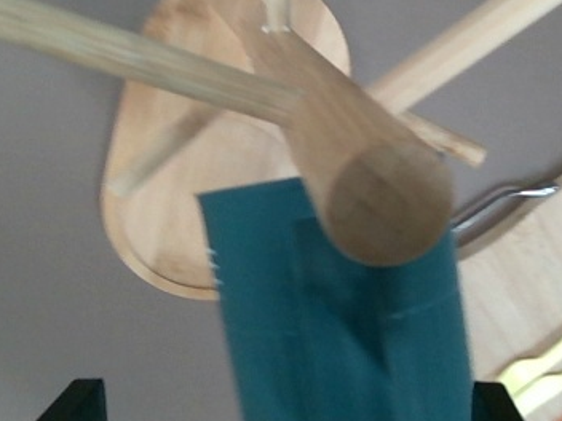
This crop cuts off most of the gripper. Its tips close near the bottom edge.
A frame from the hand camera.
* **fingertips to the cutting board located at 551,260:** 34.1 cm
